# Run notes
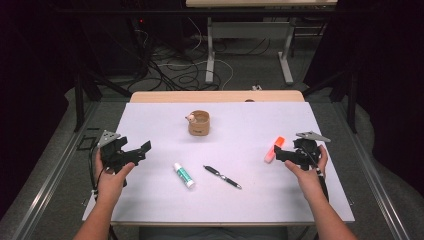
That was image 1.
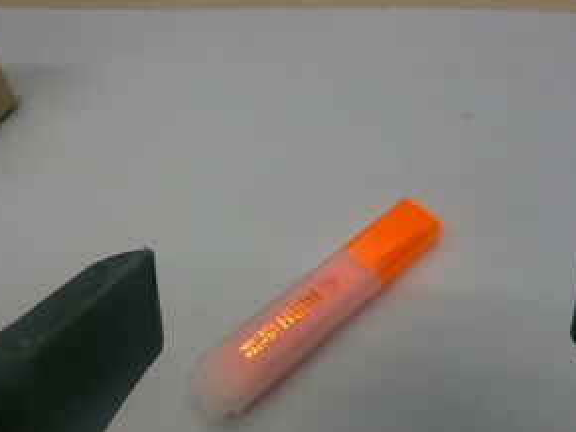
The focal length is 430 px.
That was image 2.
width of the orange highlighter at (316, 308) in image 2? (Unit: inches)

0.9 inches.

